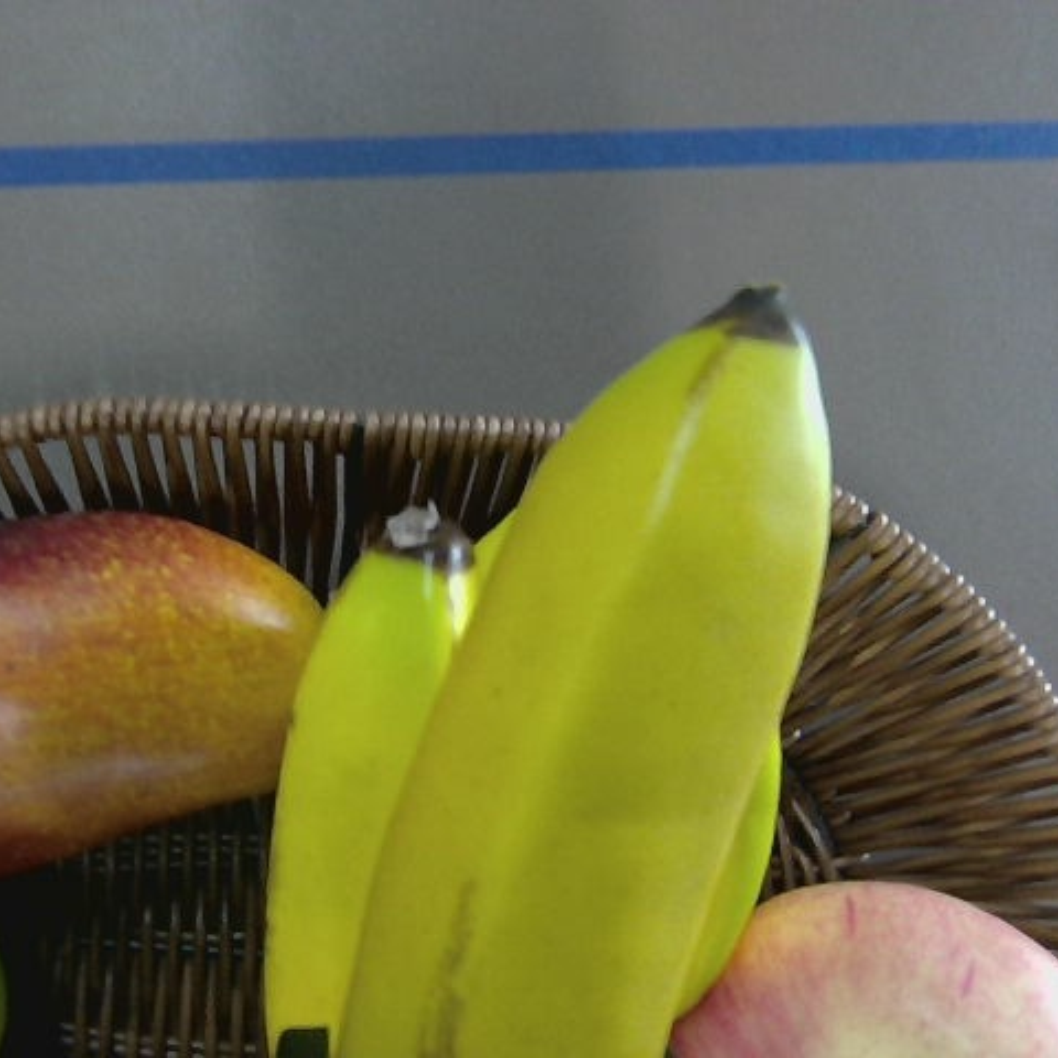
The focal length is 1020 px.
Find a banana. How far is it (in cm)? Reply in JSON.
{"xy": [598, 737], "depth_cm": 10.4}
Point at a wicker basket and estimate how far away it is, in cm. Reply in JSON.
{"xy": [937, 765], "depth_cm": 22.1}
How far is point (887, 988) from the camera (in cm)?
16.7
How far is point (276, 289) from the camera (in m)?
0.25
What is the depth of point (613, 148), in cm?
26.1
